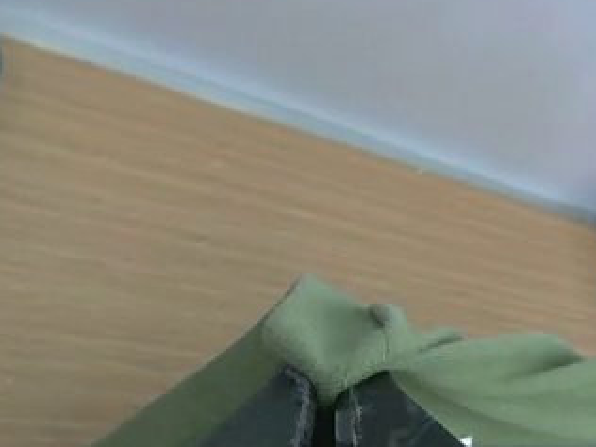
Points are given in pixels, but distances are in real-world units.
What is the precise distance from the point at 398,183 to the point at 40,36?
0.415 m

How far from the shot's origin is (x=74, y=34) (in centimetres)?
73.0

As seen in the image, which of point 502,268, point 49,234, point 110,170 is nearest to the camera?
point 49,234

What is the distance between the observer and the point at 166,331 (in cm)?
64.1

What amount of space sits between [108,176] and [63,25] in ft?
0.525

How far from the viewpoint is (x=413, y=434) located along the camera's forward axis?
8.7cm

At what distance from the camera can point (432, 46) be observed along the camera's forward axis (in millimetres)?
767

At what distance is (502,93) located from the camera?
2.751 feet

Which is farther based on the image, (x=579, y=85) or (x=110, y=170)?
(x=579, y=85)

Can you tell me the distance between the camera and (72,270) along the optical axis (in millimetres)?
625

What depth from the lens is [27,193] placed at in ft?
2.085

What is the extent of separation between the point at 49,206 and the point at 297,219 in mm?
246

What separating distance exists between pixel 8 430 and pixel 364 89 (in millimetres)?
498

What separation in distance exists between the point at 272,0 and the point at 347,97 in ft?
0.544

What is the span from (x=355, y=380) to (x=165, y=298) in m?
0.561

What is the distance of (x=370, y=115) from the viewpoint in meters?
0.866

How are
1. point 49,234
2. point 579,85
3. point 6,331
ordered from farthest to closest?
point 579,85 > point 49,234 > point 6,331

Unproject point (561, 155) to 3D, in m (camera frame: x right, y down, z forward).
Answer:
(0.345, -0.089, 0.951)

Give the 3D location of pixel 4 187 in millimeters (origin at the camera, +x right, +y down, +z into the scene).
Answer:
(-241, -29, 628)

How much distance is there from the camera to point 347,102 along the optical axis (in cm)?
84.3

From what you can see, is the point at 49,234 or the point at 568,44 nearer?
the point at 49,234

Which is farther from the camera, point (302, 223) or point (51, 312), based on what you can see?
point (302, 223)

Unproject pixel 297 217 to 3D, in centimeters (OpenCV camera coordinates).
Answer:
(0.0, -0.6, 77.2)
